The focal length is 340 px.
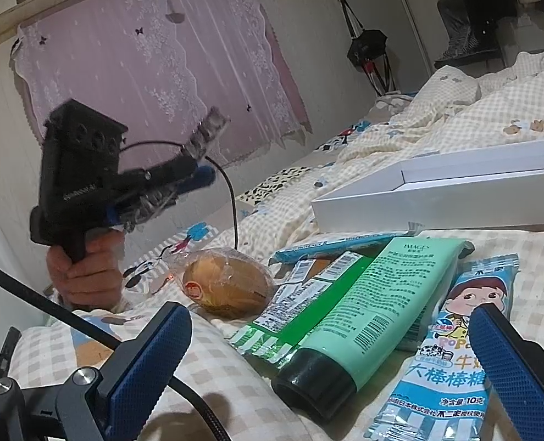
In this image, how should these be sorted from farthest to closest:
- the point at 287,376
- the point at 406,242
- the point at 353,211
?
the point at 353,211, the point at 406,242, the point at 287,376

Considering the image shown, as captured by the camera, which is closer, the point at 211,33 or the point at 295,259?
the point at 295,259

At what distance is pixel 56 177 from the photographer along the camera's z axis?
9.79 inches

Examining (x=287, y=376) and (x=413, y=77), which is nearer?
(x=287, y=376)

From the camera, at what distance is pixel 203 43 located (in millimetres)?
1581

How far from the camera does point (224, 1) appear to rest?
1596 mm

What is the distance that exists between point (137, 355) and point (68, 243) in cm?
23.1

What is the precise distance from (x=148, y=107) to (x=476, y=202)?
1.57 m

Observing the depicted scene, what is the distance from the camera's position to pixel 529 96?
465mm

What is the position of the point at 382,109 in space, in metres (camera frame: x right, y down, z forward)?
(0.567, -0.587, 1.648)

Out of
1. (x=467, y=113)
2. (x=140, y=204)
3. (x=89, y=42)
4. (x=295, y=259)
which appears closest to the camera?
(x=140, y=204)

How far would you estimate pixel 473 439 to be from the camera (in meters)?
0.08

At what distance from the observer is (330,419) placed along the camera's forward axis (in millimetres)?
125

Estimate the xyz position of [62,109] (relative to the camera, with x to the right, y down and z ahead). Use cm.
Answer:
(-19.1, -9.4, 25.0)

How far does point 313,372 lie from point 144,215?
19.9 centimetres

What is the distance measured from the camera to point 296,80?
1909 millimetres

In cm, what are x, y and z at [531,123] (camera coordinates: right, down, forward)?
(43.6, -16.7, 43.7)

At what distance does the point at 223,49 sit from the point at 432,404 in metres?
1.86

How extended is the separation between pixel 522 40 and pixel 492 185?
2647 mm

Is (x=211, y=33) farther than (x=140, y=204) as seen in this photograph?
Yes

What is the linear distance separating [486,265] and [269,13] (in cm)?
202.4

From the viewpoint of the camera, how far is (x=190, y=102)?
160.3cm

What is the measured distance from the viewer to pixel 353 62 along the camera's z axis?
211.2 cm
